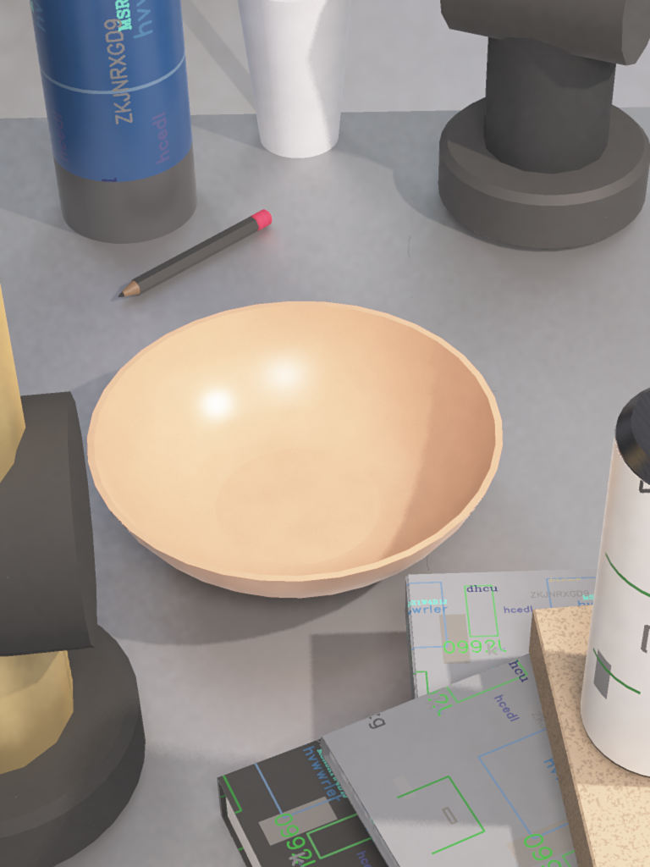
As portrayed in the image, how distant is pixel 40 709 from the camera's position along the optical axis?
0.619 meters

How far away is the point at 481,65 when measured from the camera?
2.384 m

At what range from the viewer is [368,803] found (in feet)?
1.920

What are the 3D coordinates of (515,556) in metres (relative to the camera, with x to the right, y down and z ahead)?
(0.083, 0.054, 0.750)

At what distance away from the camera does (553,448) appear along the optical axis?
0.801 m

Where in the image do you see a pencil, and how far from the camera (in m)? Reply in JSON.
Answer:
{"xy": [197, 253], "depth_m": 0.907}

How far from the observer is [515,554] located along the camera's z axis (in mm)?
751

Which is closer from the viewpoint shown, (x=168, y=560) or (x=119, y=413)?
(x=168, y=560)

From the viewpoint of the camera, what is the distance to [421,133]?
1003 mm

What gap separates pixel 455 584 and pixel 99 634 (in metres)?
0.142

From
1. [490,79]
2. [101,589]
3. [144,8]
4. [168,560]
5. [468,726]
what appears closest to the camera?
[468,726]

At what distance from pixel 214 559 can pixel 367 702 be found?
99 millimetres

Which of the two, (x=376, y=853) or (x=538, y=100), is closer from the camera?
(x=376, y=853)

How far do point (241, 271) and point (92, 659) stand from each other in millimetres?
302

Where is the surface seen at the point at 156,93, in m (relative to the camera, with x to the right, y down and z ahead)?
(-0.086, -0.174, 0.876)

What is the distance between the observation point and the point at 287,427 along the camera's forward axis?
0.806 metres

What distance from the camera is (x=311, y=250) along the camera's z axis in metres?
0.920

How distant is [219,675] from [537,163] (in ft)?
1.151
